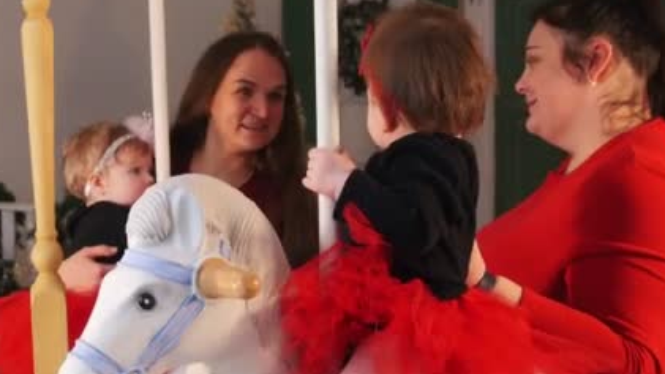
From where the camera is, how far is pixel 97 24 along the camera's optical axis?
415 cm

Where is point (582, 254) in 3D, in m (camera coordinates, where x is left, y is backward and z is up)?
(-0.32, -1.31, -0.09)

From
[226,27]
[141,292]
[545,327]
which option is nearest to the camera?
[141,292]

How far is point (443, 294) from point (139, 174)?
750 mm

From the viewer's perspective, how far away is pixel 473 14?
182 inches

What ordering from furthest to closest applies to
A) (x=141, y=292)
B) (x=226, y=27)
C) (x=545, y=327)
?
(x=226, y=27) > (x=545, y=327) > (x=141, y=292)

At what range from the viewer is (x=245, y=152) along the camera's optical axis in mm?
1444

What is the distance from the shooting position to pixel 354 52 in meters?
4.50

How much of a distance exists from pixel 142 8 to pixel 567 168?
3215 mm

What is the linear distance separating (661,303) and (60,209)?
2.32m

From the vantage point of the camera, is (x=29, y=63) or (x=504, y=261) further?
(x=504, y=261)

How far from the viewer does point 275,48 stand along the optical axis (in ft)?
4.83

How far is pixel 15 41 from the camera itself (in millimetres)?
3794

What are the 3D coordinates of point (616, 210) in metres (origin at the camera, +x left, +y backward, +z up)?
(-0.36, -1.28, -0.03)

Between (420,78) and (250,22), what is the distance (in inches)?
150

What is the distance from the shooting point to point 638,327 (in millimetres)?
1205

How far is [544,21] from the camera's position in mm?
1382

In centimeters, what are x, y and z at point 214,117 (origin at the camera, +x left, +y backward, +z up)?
(17, -147, 10)

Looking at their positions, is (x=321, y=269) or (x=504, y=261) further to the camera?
(x=504, y=261)

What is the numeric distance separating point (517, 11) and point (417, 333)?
3.78 metres

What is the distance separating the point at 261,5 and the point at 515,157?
1.51 m

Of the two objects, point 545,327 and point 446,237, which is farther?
point 545,327

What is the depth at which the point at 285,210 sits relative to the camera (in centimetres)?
136
